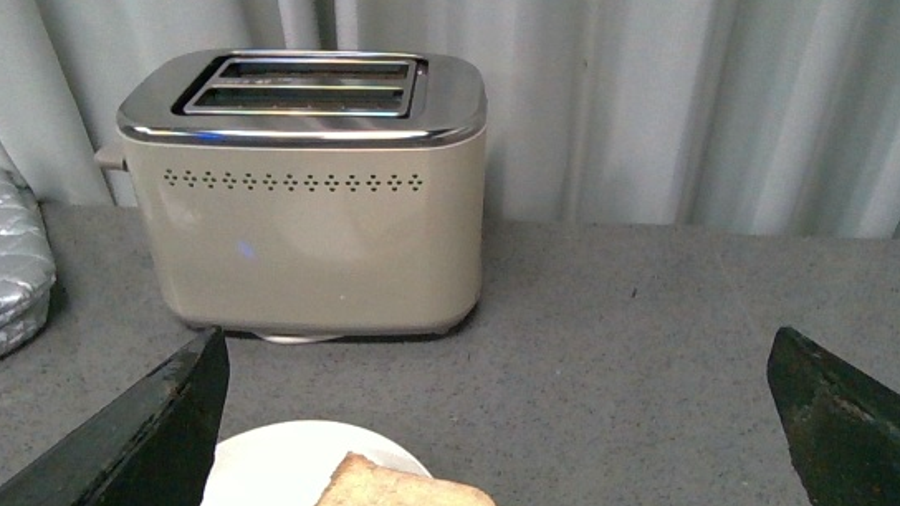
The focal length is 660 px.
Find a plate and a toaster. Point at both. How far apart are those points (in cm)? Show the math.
Plate: at (270, 473), depth ≈ 40.5 cm
Toaster: at (310, 181), depth ≈ 42.3 cm
Gap in the image plane ≈ 18.3 cm
Depth gap = 42.3 − 40.5 = 1.8 cm
Total distance = √(gap in the image plane² + depth gap²) = √(18.3² + 1.8²) = 18.4 cm
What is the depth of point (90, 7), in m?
0.607
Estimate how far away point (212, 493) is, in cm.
39.4
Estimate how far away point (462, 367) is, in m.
0.484
